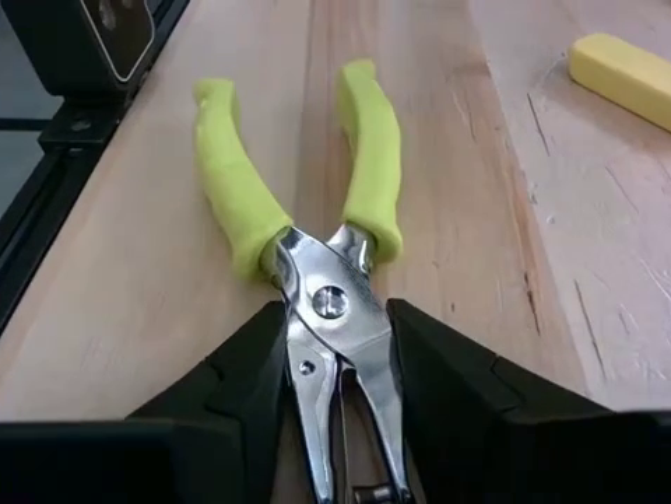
Q: Estimate how far from the lens pixel (116, 249) is. In m, please. Return JSON.
A: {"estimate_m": 0.124}
Q: Which object has the greater depth, pixel (301, 468) or pixel (638, 206)? Return JSON.
A: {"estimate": "pixel (638, 206)"}
Q: Pixel (354, 347) or pixel (309, 52), which one's closer? Return JSON.
A: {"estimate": "pixel (354, 347)"}
Q: Let me check the distance from pixel (116, 249) to pixel (301, 468). In m, please. Return JSON.
A: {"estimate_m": 0.077}
Q: From the camera, how far is pixel (470, 352) in m? Return JSON.
A: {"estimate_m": 0.079}
Q: Not the pixel distance, the real one: how far is pixel (85, 65) from pixel (354, 347) in m? Return JSON.
A: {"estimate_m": 0.133}
